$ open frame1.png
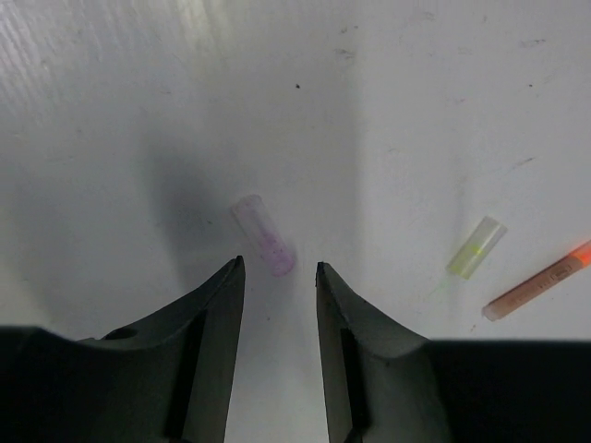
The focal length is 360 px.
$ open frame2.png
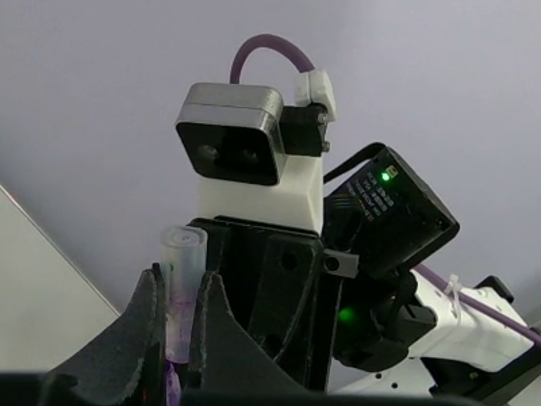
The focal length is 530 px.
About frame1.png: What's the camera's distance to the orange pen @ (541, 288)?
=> 258 mm.
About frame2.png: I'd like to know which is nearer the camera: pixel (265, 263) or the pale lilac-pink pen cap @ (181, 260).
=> The pale lilac-pink pen cap @ (181, 260).
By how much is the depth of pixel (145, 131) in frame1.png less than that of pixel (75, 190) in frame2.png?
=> 634 mm.
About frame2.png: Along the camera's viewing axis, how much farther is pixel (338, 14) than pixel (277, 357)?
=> 505 mm.
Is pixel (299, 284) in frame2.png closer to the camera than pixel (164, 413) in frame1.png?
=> No.
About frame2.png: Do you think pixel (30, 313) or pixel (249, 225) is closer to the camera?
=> Pixel (249, 225).
